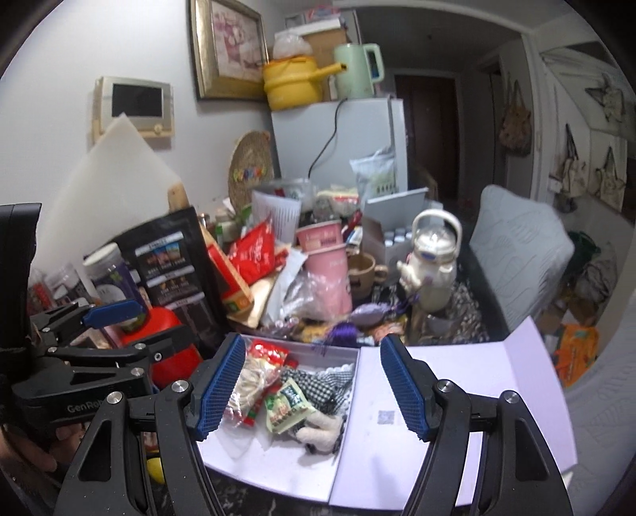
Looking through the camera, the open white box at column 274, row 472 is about 23 cm away.
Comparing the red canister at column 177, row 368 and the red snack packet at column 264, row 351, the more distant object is the red snack packet.
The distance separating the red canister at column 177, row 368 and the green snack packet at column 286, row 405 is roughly 17 cm.
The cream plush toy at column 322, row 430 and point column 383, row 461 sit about 8 cm from each other.
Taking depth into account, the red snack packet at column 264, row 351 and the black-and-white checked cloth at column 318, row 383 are 12 cm apart.
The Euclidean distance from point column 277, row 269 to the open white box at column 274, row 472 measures 35 cm.
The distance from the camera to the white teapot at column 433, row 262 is 39 cm.
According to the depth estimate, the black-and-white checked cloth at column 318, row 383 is 27 cm from the camera.
